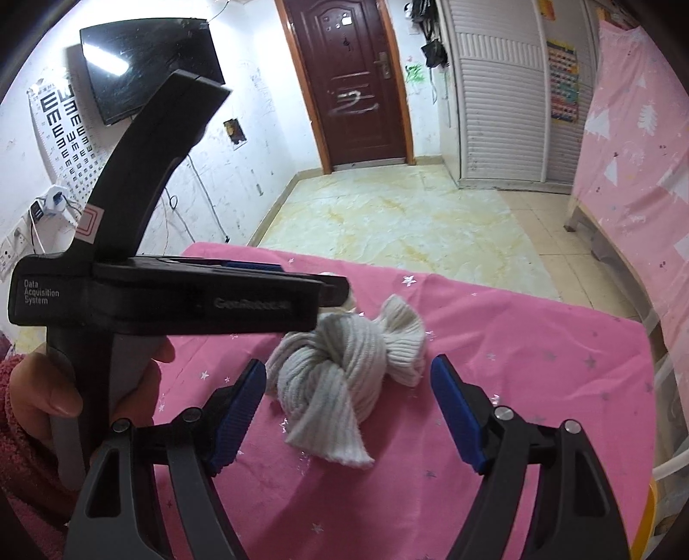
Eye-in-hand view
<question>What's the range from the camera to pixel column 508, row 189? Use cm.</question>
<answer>169.7 cm</answer>
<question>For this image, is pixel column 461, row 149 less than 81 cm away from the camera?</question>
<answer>nope</answer>
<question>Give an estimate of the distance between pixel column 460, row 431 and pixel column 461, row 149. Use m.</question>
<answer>2.013 m</answer>
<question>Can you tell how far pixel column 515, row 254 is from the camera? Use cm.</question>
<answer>124.0 cm</answer>
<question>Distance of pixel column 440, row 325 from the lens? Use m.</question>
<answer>0.185 m</answer>
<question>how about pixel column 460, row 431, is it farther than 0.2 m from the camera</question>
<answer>nope</answer>
